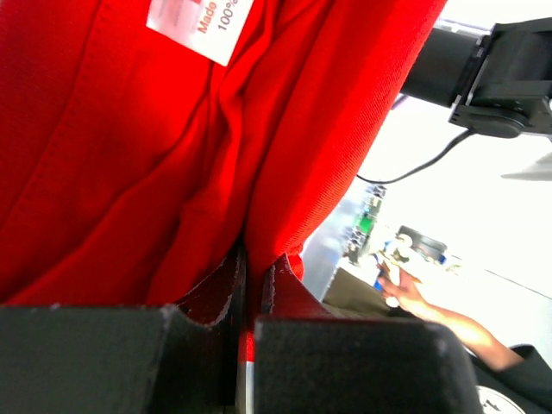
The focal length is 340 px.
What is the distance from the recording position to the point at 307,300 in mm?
84

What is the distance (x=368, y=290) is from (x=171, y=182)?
1114 mm

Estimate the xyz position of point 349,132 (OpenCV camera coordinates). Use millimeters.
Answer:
(25, -26, 113)

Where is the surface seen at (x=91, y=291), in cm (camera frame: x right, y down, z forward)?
(-5.5, 2.5, 10.0)

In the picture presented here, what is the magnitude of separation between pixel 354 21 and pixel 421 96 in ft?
0.833

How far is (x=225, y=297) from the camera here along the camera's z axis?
86mm

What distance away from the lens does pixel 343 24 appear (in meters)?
0.109

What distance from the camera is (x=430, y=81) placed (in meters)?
0.306

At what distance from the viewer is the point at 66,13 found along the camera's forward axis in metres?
0.067

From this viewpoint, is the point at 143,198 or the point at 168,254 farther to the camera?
the point at 168,254

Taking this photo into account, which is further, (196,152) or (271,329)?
(196,152)

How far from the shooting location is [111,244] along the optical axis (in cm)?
10.1

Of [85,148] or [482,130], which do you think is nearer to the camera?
[85,148]

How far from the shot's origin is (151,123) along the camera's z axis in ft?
0.309

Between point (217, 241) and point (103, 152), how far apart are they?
5.4 cm

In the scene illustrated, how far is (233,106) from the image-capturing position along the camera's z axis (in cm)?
11.7

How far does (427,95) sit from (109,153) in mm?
313
